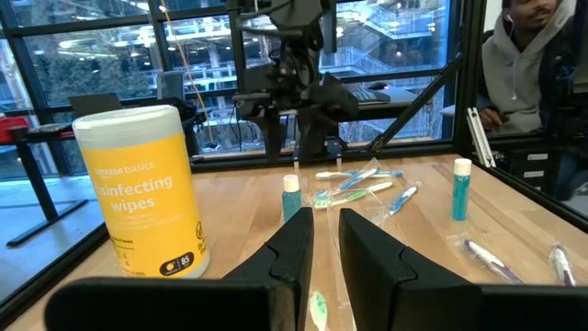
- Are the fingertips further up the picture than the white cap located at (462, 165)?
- no
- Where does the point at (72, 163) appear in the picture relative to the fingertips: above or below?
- above
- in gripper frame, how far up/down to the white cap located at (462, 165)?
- down by 8.9 centimeters
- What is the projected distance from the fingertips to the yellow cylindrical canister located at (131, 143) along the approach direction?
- 18.9 centimeters
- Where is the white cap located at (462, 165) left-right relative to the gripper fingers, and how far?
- right by 23.2 centimeters
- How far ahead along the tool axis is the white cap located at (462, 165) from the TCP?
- 31.3 centimeters
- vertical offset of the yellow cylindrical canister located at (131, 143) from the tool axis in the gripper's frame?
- down by 2.2 centimeters
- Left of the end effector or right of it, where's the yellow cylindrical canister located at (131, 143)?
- left
